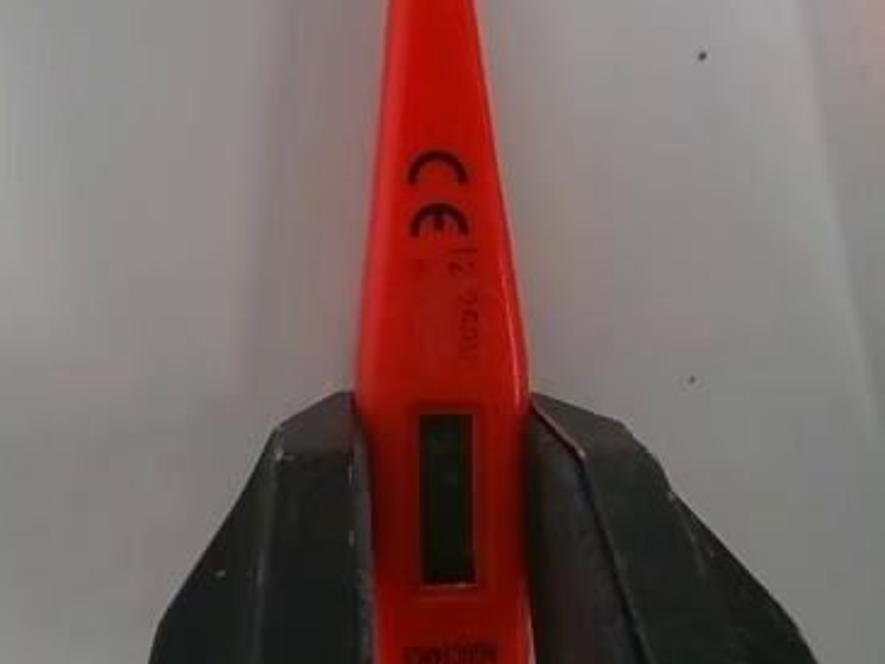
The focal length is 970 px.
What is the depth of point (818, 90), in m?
0.099
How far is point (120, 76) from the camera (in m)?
0.094
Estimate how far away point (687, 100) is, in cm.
9.8
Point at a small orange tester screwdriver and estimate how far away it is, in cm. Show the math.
Location: (440, 357)
Edge pixels: (359, 355), (524, 354)
Size in pixels = sqrt((524 - 359)**2 + (355 - 354)**2) = 165 px
Physical size ~ 1.6 cm
Distance = focal length * physical size / size in pixels = 970 * 1.6 / 165 = 9.4 cm
